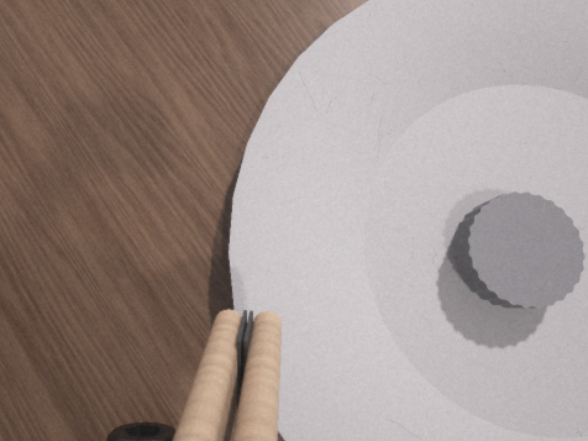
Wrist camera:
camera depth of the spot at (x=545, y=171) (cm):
17.9
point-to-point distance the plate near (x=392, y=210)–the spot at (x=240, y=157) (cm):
7.0
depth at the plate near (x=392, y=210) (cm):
17.2
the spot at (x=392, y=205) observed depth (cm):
17.3
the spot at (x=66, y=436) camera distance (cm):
15.1
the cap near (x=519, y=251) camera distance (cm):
15.7
